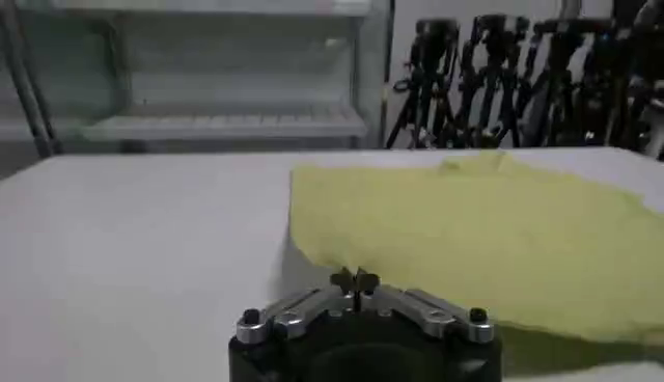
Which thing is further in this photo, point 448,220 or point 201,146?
point 201,146

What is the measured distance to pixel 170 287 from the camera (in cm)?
32.7

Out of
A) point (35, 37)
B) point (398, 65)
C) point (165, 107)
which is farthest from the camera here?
point (398, 65)

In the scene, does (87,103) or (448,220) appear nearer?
(448,220)

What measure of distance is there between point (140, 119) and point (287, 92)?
0.564 m

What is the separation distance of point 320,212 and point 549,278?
26.2cm

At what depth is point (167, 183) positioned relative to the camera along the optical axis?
21.47 inches

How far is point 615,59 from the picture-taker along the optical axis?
1.373m

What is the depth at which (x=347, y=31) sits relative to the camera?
135.1 cm

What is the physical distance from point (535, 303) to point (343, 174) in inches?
13.61

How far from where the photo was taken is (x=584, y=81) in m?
1.373

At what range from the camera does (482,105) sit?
52.06 inches

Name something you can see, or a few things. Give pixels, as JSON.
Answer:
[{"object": "cloth", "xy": [488, 239]}]

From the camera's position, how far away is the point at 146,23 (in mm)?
1267

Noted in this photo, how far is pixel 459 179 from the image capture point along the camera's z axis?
22.18 inches

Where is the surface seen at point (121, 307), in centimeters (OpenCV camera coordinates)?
(-18.8, 10.0, 30.2)

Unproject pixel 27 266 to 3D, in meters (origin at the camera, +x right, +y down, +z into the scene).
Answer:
(-0.315, 0.073, 0.350)

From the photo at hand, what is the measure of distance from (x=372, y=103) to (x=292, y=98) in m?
0.454
